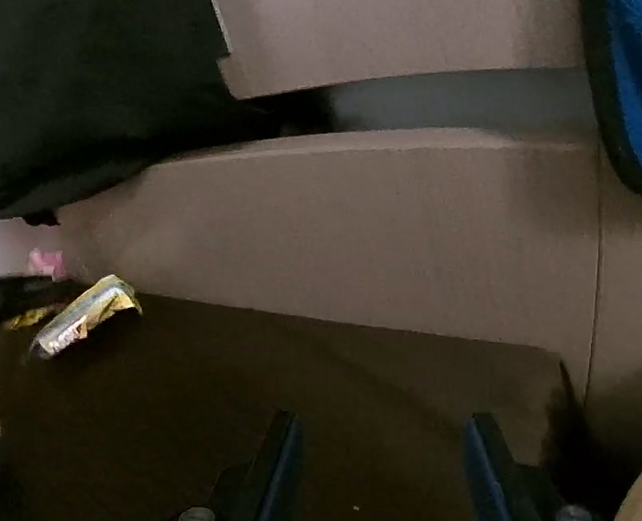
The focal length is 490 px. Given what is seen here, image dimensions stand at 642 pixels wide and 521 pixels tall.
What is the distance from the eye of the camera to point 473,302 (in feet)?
0.761

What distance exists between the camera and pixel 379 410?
22.7cm

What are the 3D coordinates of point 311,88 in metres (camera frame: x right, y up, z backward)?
(-0.005, 0.075, -0.206)

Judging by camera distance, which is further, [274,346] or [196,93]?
[274,346]

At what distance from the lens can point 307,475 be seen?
0.208m

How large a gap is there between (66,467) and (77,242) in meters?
0.222

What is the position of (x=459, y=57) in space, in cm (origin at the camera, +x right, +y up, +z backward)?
(4.8, 7.5, -16.3)

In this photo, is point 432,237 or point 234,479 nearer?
point 234,479

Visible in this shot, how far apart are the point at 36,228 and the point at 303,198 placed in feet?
1.156

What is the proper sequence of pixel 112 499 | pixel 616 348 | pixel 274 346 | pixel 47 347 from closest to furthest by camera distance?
pixel 616 348 < pixel 112 499 < pixel 274 346 < pixel 47 347

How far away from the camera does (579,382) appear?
0.226 meters

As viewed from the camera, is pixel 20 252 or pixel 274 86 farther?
pixel 20 252

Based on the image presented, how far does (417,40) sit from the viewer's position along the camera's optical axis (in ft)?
0.548

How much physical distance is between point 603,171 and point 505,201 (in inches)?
1.72

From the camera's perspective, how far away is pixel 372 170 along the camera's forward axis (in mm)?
215

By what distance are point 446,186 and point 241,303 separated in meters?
0.180

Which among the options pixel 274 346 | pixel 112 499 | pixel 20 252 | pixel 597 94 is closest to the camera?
pixel 597 94

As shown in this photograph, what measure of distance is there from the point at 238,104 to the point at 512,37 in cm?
12.5

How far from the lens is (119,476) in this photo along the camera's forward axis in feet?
0.781

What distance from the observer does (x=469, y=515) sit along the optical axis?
0.169m

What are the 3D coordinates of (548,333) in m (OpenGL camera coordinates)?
(0.110, -0.034, -0.219)

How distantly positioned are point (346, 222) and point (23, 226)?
15.99 inches

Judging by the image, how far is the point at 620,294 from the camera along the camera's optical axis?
0.184m
